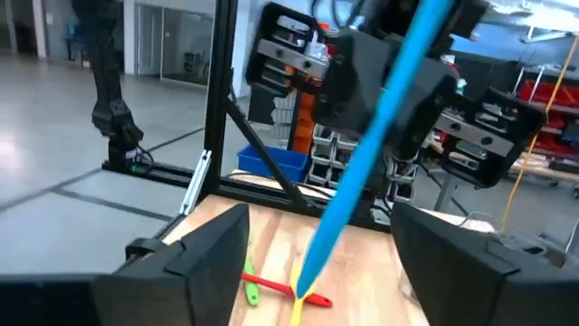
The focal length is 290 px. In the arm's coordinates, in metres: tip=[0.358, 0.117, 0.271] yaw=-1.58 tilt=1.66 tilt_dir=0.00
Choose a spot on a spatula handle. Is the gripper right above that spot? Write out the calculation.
Spatula handle: at (371, 158)
Spot straight below the gripper: below the image
Offset right in the image ≈ 0.020 m
Offset up in the image ≈ 0.017 m
Image right, in the arm's axes = (cos(yaw), sin(yaw)) = (cos(-1.58), sin(-1.58)) = (-0.009, -1.000)
Image up, in the arm's axes = (-sin(yaw), cos(yaw)) = (1.000, -0.009)
Move = offset right · image right + offset up · image up = 0.020 · (-0.009, -1.000) + 0.017 · (1.000, -0.009) = (0.017, -0.020) m
Goal = tip + move = (0.358, 0.117) + (0.017, -0.020) = (0.375, 0.097) m
Distance to move = √(0.017² + (-0.020)²) = 0.026 m
Lined up (within 0.02 m)? 0.026 ≥ 0.02, so no
